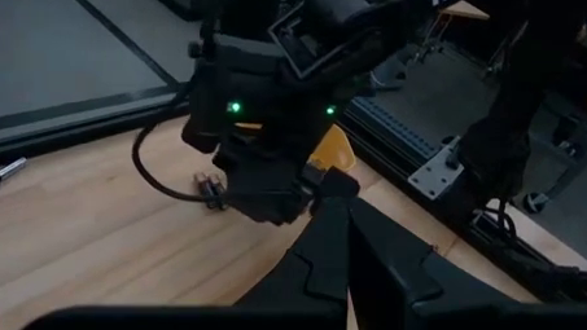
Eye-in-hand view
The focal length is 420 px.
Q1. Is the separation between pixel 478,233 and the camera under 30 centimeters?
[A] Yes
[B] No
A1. B

